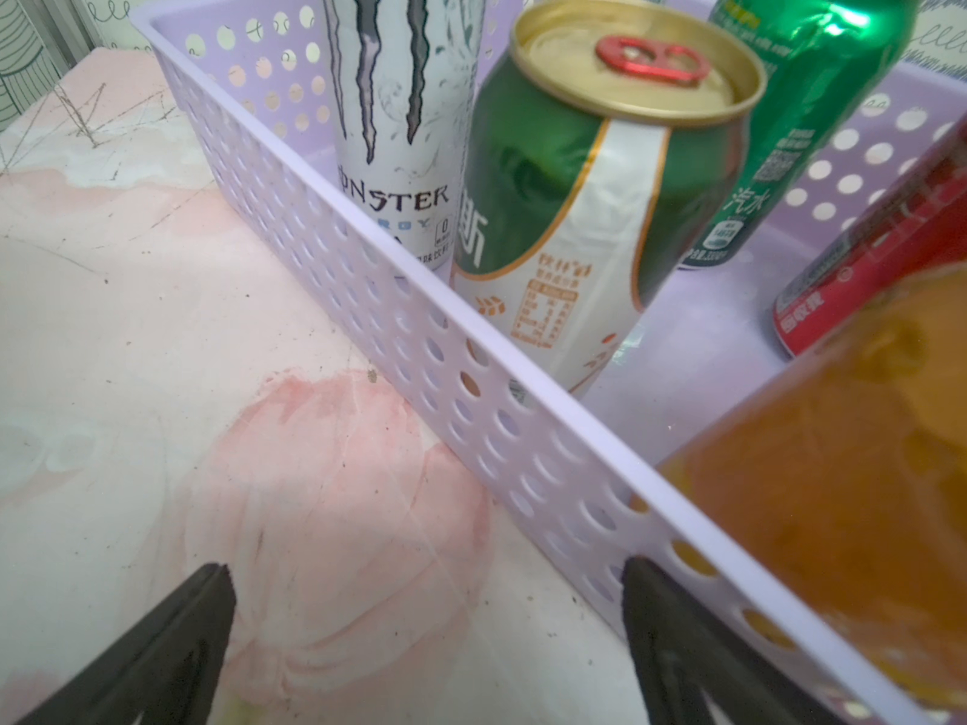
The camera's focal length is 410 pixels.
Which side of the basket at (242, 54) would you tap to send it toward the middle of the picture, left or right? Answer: left
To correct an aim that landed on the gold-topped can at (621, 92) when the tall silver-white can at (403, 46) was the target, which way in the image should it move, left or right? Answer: left
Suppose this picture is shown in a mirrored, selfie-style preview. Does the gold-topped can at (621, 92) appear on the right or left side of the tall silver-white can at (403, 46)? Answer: left
